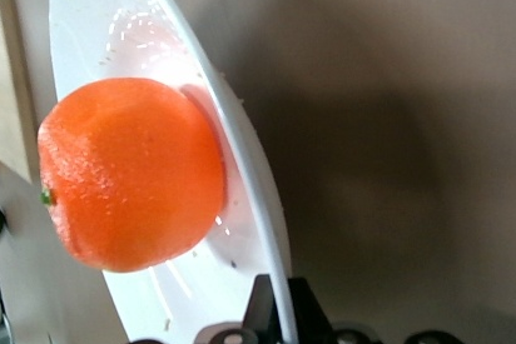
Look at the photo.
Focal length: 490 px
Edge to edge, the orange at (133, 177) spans 6.4 cm.
